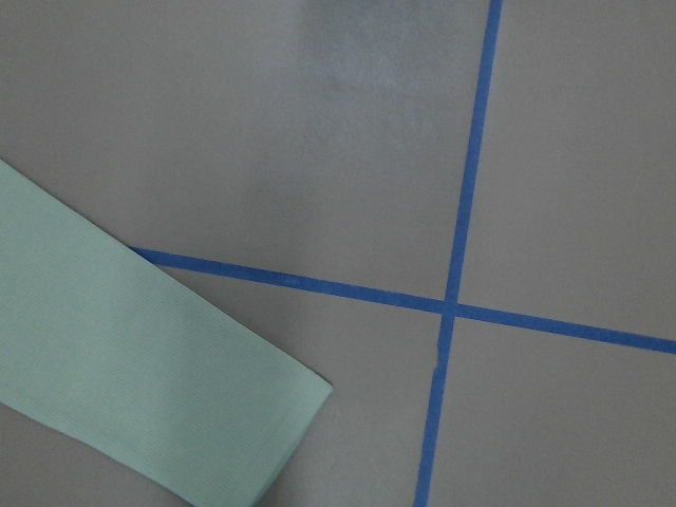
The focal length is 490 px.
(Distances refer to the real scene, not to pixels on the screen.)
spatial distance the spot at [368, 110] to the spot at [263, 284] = 154 mm
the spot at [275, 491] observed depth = 350 mm
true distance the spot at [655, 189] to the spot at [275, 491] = 363 mm
